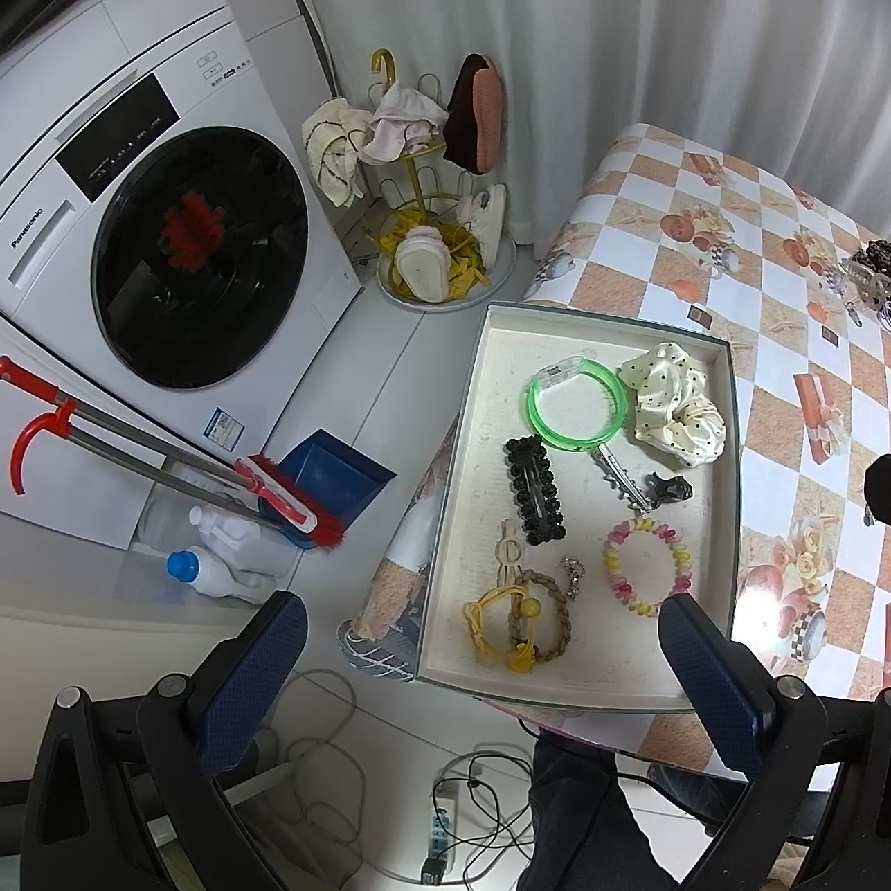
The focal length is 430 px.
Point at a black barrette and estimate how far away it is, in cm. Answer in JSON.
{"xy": [529, 466], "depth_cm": 31.3}
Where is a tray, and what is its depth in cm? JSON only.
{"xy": [614, 667], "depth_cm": 27.4}
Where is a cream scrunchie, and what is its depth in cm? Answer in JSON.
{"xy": [664, 426], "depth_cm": 29.4}
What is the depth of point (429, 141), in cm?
64.7
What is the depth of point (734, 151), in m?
0.579
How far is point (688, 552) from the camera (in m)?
0.289
